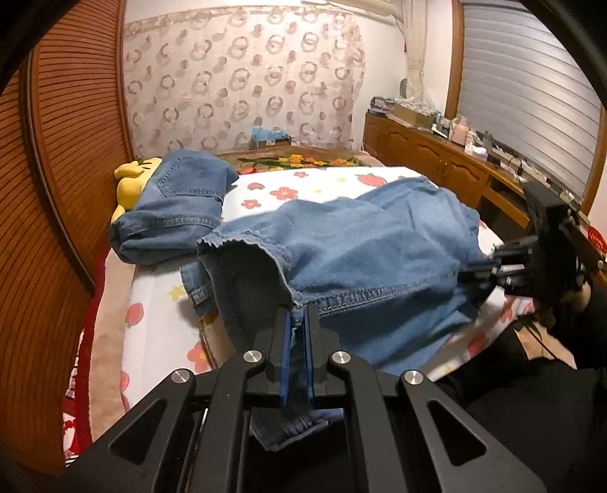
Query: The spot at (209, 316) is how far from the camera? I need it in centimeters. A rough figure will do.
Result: 20
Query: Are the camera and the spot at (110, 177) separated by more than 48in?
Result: no
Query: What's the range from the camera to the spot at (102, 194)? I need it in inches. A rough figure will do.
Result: 26
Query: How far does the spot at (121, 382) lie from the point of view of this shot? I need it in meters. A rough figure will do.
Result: 0.16
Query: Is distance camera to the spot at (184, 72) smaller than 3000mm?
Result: yes
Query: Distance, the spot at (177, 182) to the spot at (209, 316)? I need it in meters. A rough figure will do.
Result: 0.26
